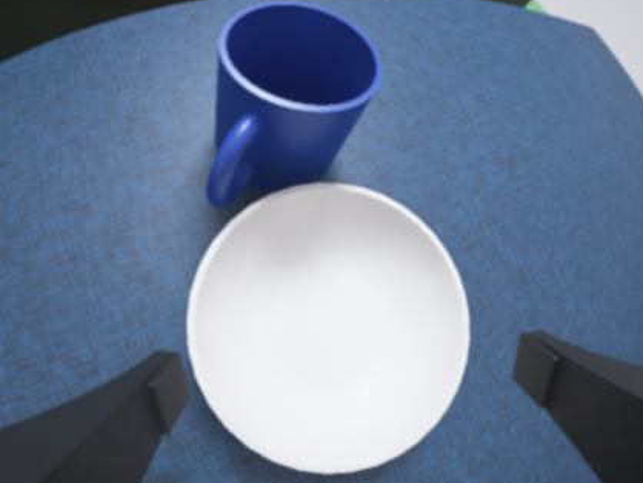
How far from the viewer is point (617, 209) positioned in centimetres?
33.6

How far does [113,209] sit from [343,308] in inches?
5.80

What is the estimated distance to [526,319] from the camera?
23.6cm

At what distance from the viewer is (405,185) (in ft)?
0.783

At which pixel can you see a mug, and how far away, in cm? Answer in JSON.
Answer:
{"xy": [293, 71], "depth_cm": 20.9}

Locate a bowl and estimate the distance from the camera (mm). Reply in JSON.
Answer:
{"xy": [328, 328], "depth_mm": 189}

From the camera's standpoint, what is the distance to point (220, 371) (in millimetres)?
149

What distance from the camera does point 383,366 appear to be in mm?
189

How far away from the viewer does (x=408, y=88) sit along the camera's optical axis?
0.274 m

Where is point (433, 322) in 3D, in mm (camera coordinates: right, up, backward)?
(65, -48, -191)

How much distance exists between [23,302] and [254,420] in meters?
0.147

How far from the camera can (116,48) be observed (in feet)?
0.682

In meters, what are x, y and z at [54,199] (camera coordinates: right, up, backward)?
(-0.164, 0.024, -0.166)

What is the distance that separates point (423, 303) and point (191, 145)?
174 mm

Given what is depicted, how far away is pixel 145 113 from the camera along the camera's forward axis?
0.200 m

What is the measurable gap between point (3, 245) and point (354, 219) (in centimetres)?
21.9
